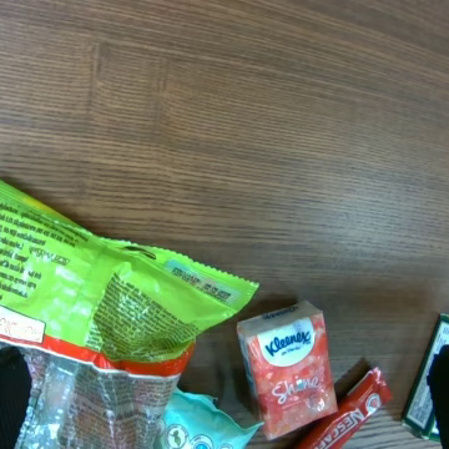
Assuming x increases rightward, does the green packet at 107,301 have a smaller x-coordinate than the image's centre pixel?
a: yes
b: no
a
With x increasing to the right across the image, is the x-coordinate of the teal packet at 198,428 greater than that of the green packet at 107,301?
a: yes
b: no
a
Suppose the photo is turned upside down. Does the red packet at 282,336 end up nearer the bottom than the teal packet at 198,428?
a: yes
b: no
a
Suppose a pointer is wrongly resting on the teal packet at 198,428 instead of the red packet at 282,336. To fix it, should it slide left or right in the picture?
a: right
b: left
a
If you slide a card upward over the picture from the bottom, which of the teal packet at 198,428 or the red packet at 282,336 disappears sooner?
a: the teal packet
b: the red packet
a
